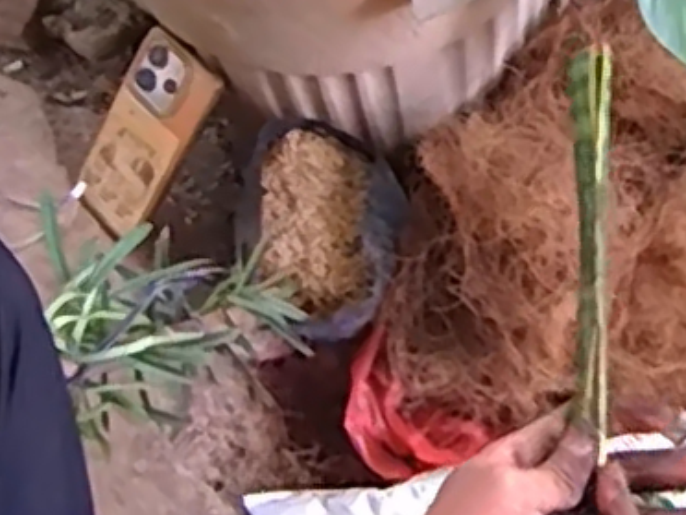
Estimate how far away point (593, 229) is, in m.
0.502
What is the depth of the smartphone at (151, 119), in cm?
81.4
